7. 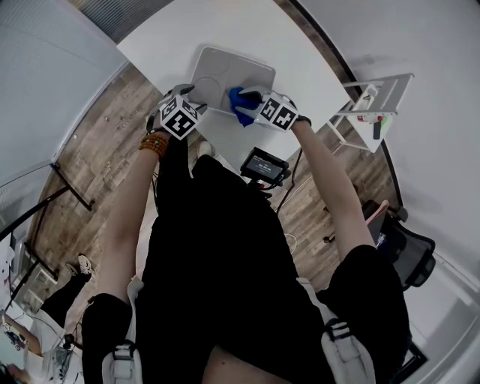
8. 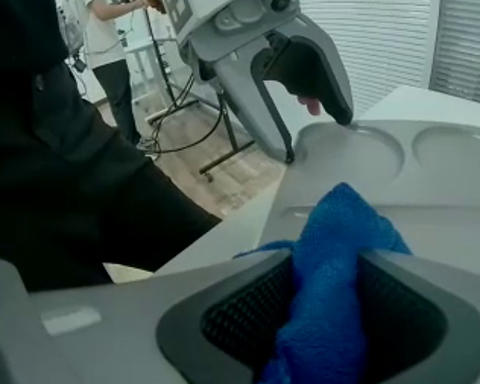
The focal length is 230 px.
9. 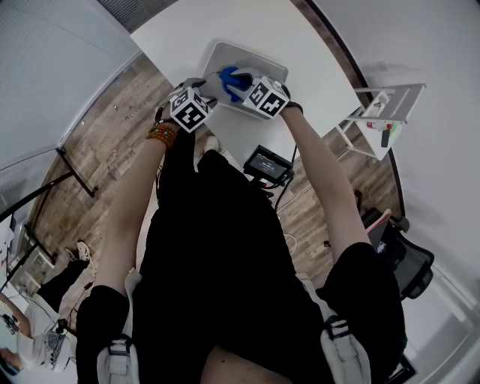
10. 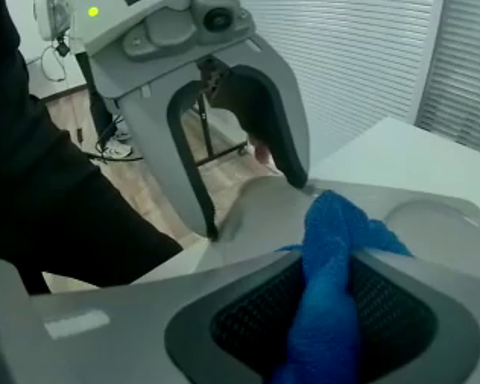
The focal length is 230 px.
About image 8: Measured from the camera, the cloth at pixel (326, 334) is 7.9 cm away.
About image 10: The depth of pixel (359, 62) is 63.8 cm.
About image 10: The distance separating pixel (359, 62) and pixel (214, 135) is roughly 139.5 cm.
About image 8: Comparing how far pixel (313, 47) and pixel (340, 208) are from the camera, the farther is pixel (313, 47).
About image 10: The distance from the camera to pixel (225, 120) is 177.5 cm.
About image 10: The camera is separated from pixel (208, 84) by 15.6 cm.
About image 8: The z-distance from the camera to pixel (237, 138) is 182.7 cm.
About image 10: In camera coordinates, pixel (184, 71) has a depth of 12.6 cm.
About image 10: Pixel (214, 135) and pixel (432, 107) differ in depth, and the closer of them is pixel (432, 107).
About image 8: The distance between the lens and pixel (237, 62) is 15.5 cm.
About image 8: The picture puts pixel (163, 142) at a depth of 221.5 cm.
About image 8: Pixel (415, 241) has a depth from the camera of 9.8 cm.
